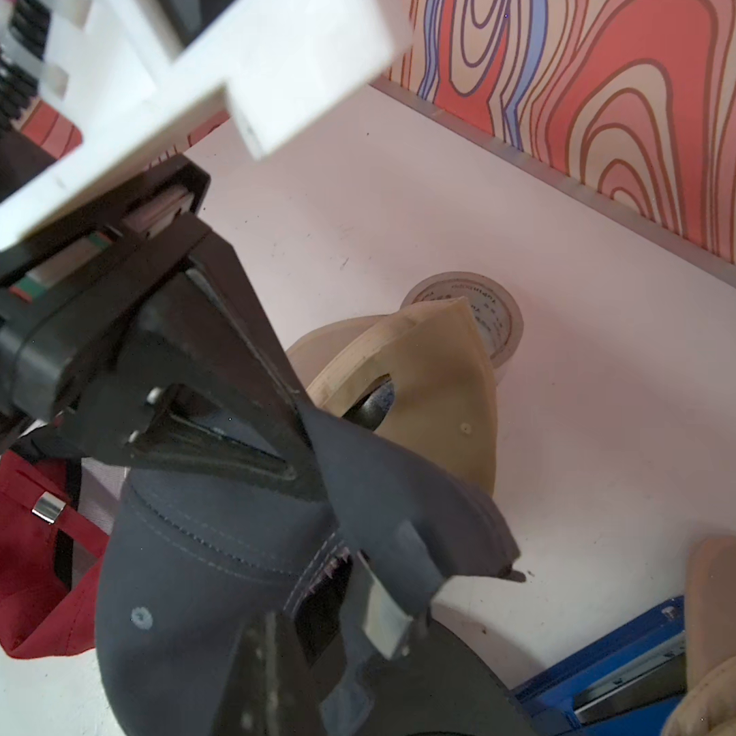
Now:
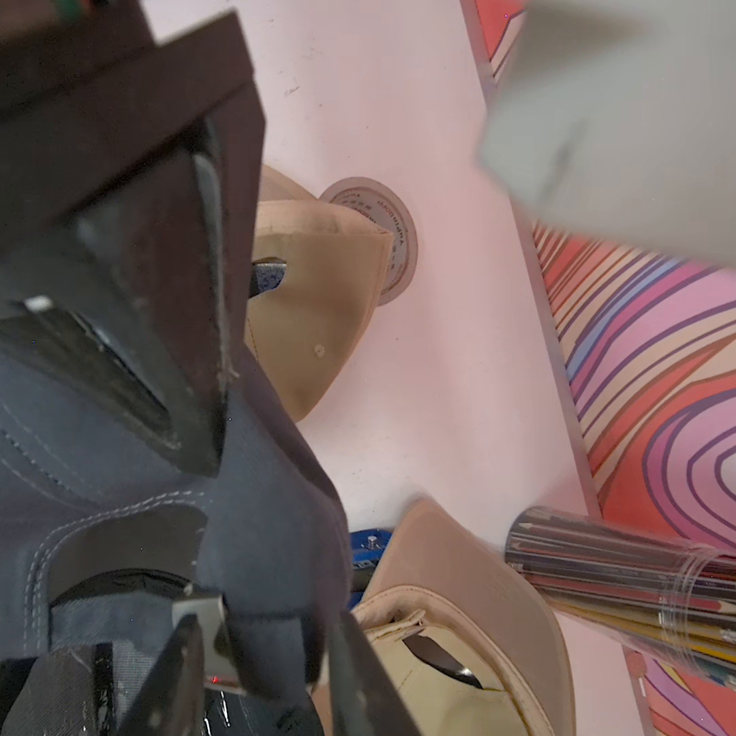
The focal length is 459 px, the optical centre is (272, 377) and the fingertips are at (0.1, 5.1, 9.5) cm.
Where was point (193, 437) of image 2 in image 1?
[297, 455]
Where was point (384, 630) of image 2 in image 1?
out of view
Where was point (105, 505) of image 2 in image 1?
[288, 572]
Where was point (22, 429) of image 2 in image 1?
[201, 527]
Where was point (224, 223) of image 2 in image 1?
[225, 299]
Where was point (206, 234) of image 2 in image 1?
[214, 306]
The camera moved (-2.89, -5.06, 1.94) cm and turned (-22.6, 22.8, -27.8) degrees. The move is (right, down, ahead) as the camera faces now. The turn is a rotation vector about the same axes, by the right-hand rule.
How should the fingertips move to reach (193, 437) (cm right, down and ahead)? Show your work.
Match in image 1: (297, 455)
Lens distortion: small
Corrected for the turn = (297, 455) rotated by (22.6, -22.8, 27.8) degrees = (115, 231)
Parallax in y = 231 − 437 = -206 px
Pixels from centre = 231 − 377 = -146 px
Depth = (focal length × move down − pixels from centre × move ahead) ÷ parallax = (459 × (-5.06) − (-146) × 1.94) ÷ (-206) = (-2322.54 − (-283.24)) ÷ (-206) = -2039.3 ÷ (-206) = 9.9 cm
Right of the camera = (x − centre x) × depth ÷ focal length = (193 − 272) × 9.9 ÷ 459 = -1.7 cm
Down from the camera = (y − centre y) × depth ÷ focal length = (437 − 377) × 9.9 ÷ 459 = 1.3 cm
From the fingertips = (right, down, depth) − fingertips = (-1.7, 1.3, 9.9) − (0.1, 5.1, 9.5) = (-1.8, -3.8, 0.4) cm
Between the fingers? no
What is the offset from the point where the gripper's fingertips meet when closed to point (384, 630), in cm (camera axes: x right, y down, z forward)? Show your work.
Match in image 1: out of view, so can't triangulate
Depth ≈ 31.0 cm
Right of the camera ≈ 7.7 cm
Down from the camera ≈ 16.0 cm
From the fingertips = (right, down, depth) − fingertips = (7.7, 16.0, 31.0) − (0.1, 5.1, 9.5) = (7.6, 10.9, 21.5) cm
Between the fingers? no
